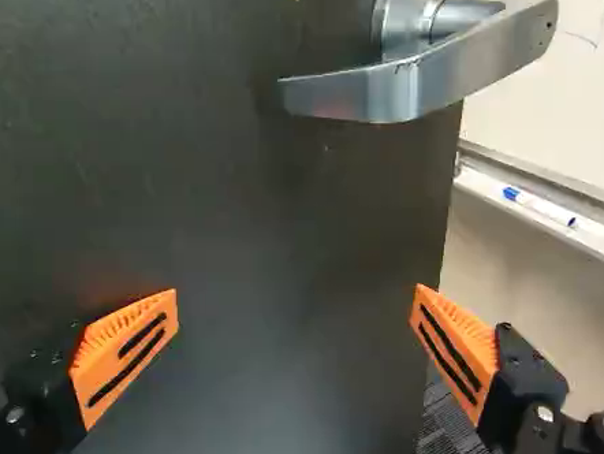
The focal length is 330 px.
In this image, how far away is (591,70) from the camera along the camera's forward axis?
1.535 ft

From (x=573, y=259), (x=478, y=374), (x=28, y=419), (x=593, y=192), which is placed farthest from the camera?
(x=573, y=259)

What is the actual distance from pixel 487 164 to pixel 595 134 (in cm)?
16.9

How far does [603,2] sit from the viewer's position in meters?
0.431

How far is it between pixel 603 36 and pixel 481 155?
23.7 cm

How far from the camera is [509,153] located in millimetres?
607

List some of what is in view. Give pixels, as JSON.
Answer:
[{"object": "lever handle", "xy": [421, 70]}]

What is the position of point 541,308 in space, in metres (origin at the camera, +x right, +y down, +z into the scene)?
(0.552, 0.187, 0.790)

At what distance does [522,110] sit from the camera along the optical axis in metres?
0.559

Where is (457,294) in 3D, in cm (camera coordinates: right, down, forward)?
(45.8, 20.1, 100.7)

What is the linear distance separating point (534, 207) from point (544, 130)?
0.407 ft

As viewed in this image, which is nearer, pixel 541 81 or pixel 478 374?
pixel 478 374

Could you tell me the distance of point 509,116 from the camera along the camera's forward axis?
22.88 inches

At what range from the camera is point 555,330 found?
78.1cm

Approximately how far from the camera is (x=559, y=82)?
502 mm

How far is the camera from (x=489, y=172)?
644mm

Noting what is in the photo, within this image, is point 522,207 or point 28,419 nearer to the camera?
point 28,419

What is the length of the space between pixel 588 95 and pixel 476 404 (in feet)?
1.812
